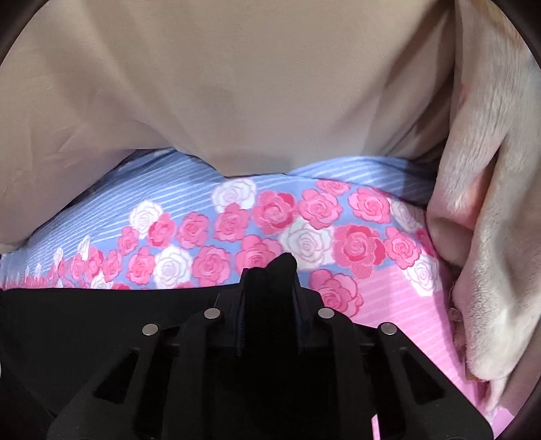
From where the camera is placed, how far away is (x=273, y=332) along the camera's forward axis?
0.097 metres

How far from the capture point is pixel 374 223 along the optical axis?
0.129m

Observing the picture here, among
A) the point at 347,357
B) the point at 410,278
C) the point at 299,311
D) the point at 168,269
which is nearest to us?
the point at 347,357

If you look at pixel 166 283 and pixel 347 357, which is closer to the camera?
pixel 347 357

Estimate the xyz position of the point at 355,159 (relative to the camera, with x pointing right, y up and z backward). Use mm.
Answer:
(66, 49, -148)

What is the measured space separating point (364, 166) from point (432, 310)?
0.115 metres

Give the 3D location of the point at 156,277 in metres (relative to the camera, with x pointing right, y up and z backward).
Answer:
(-0.081, -0.039, -0.131)

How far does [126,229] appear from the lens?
153 mm

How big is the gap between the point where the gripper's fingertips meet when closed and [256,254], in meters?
0.020

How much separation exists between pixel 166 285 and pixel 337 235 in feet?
0.388

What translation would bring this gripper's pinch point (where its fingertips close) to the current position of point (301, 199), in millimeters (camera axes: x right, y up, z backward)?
(20, 53, -15)

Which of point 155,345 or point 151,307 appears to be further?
point 151,307

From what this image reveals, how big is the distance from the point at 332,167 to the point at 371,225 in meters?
0.051

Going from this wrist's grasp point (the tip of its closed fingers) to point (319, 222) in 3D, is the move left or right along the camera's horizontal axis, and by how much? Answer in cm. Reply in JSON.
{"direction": "right", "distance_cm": 3.1}

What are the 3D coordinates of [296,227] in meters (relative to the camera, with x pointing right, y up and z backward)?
(0.017, -0.003, -0.135)

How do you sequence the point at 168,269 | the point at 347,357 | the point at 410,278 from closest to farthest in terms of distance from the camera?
1. the point at 347,357
2. the point at 410,278
3. the point at 168,269

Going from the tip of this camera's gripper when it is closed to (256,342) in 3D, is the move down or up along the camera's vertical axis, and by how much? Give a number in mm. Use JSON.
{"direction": "down", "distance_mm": 25}

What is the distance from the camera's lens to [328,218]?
135 millimetres

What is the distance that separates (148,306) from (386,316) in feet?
0.485

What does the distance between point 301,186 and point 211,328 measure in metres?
0.112

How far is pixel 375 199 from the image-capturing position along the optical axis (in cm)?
13.7

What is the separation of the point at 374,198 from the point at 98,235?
0.245 m

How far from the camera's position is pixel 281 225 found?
0.450 feet

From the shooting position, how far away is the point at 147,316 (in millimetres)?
112

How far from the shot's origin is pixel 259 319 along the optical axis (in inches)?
4.00

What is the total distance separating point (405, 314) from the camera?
0.313ft

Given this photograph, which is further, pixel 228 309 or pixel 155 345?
pixel 228 309
